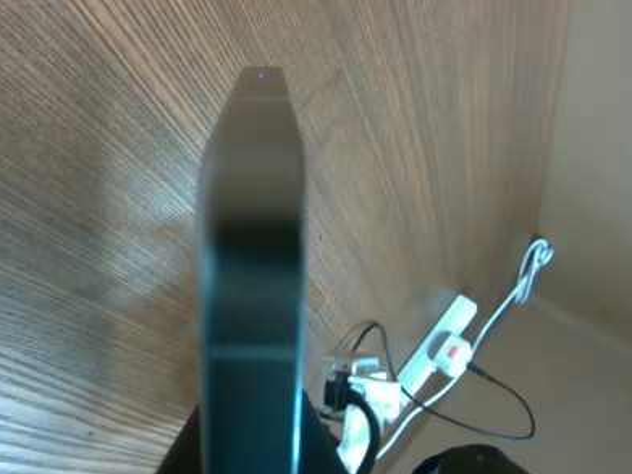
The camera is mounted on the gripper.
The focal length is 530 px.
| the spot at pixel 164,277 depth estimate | 27.1 cm |
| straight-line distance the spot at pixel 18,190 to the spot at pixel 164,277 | 9.9 cm |
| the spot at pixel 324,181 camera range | 34.7 cm |
